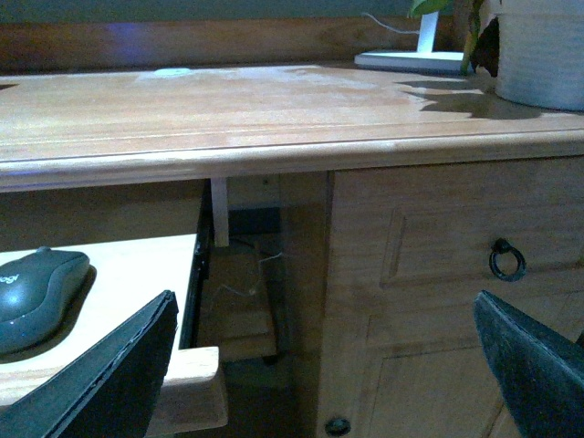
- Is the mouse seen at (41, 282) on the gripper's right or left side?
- Easy: left.
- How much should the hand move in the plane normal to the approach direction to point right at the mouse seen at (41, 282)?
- Move the gripper 16.7 centimeters to the left and 7.6 centimeters down.
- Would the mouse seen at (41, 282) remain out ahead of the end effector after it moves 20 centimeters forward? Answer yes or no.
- no
